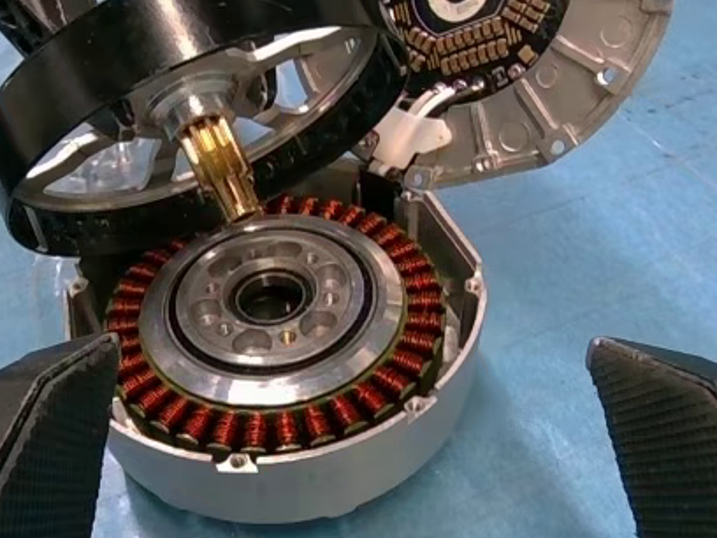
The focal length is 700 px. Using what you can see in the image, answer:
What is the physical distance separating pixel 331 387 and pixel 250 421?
1.7 centimetres

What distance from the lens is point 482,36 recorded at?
15.3cm

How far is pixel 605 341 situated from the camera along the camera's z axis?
3.99 inches

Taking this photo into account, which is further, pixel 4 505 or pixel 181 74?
pixel 181 74

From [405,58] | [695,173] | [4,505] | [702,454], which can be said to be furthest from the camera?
[695,173]

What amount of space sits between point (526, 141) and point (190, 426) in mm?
90

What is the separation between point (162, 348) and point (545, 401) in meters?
0.092

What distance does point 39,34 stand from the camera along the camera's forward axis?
4.57 inches

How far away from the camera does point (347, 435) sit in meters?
0.129

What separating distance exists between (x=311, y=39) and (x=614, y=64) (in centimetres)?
5.9

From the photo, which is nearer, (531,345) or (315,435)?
(315,435)

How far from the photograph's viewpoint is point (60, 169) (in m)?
0.126

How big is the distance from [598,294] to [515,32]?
0.264 feet

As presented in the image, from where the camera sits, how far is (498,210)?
221mm

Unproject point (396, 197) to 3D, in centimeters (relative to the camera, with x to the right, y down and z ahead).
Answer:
(0.9, -1.7, 16.9)

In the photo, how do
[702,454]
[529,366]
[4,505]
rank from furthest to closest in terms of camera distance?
[529,366] → [702,454] → [4,505]

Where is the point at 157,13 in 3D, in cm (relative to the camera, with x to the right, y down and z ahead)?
(-2.9, -3.7, 9.8)

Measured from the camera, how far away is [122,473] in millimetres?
154

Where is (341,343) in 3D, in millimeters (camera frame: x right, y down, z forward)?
(-4, 15, 140)

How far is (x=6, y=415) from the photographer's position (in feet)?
0.223

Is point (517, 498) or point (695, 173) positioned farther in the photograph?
point (695, 173)

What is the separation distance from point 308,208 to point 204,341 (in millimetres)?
45

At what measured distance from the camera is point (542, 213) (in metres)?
0.220
